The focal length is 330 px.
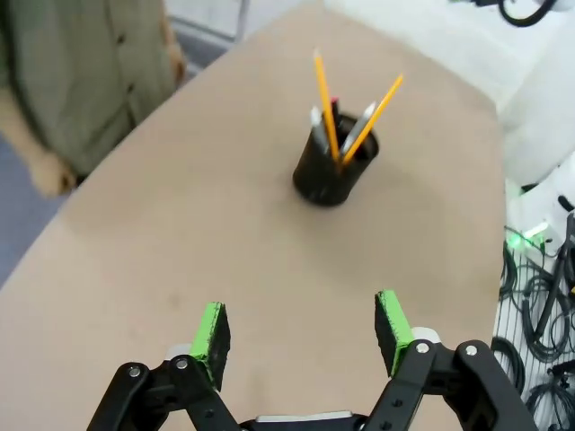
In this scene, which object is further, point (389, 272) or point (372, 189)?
point (372, 189)

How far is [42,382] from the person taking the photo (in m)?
0.241

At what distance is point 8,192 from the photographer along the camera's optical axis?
1151mm

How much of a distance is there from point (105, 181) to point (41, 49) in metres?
0.230

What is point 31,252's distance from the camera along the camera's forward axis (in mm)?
300

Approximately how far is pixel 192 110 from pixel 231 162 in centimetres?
11.3

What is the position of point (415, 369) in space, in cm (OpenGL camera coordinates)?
(3.9, -4.6, -8.7)

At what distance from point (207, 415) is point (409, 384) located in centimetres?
5.8

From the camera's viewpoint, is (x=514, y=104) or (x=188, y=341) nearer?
(x=188, y=341)

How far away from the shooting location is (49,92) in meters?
0.380

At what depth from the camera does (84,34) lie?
1.155ft

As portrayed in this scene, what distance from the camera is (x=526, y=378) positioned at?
0.506 meters

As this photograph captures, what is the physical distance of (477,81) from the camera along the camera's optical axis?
1.429 meters

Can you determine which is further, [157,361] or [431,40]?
[431,40]

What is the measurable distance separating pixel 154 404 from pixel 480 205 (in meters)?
0.566

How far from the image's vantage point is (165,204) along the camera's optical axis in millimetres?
372

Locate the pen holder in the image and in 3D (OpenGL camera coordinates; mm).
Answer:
(332, 167), at (50, 57, -348)

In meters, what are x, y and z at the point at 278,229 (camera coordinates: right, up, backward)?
(-0.010, -0.012, -0.390)
